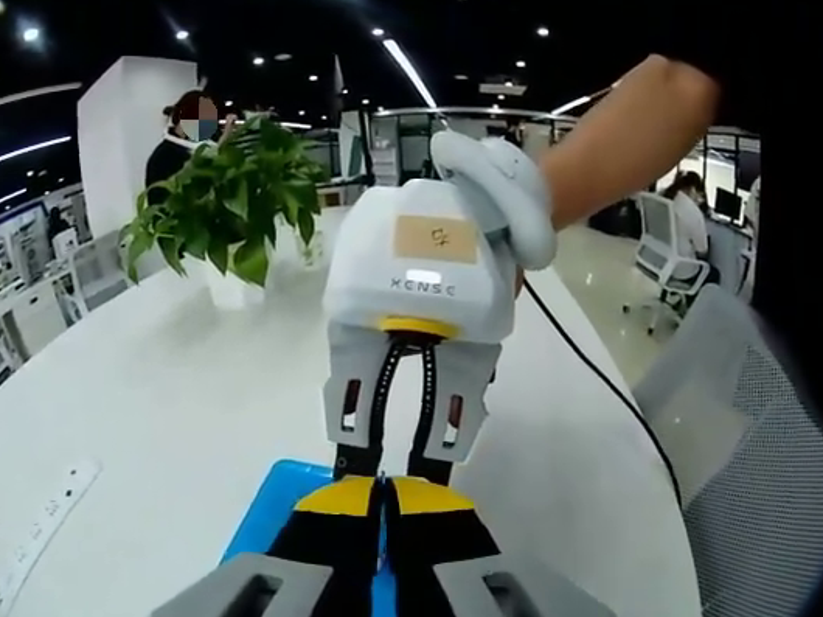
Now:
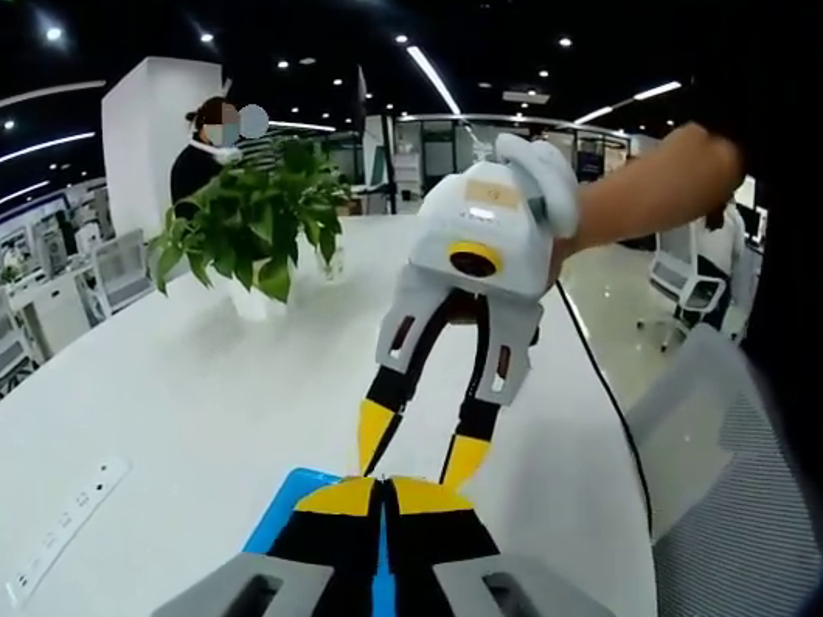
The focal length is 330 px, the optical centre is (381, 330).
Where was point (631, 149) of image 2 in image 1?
hidden
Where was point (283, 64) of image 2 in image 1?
[258, 60]
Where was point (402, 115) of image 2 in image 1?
[379, 110]
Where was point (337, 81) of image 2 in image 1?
[313, 77]
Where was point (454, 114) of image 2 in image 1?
[430, 107]
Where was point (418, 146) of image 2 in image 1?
[394, 141]
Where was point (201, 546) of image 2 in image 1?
[176, 554]
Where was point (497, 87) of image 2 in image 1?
[474, 79]
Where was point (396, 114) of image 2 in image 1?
[373, 109]
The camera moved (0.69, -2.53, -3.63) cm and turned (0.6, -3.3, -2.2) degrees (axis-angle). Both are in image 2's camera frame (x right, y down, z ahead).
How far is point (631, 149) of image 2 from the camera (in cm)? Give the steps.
In image 1: hidden, so can't triangulate
Estimated depth: about 408.9 cm
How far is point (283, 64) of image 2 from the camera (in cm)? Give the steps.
In image 1: (258, 60)
Lens distortion: too large to triangulate
Estimated depth: about 301.5 cm
